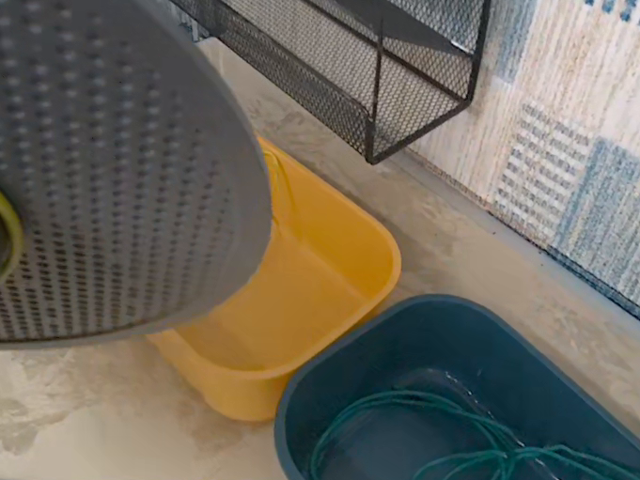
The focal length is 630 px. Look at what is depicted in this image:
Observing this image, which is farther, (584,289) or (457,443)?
(584,289)

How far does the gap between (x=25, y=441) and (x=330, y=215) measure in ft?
0.799

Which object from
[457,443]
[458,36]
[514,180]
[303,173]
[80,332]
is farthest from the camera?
[514,180]

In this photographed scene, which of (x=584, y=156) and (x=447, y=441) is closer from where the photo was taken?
(x=447, y=441)

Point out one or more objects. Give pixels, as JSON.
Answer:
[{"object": "teal cable", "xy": [544, 476]}]

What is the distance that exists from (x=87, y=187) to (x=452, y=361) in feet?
1.123

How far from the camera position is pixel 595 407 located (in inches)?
14.10

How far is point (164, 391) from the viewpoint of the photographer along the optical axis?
0.432 meters

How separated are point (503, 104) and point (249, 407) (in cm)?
32.8

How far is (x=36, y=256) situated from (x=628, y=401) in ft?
1.378

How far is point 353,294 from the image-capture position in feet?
1.591

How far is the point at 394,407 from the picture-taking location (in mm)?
423

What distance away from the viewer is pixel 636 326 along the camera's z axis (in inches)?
19.83

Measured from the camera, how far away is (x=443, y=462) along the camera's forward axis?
0.397m

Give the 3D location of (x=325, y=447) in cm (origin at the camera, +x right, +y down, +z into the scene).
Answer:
(0.5, 12.1, 40.0)

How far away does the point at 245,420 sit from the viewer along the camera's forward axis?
1.340 ft

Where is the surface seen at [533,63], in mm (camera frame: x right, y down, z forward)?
(178, -136, 510)

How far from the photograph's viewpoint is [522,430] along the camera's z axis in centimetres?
40.4
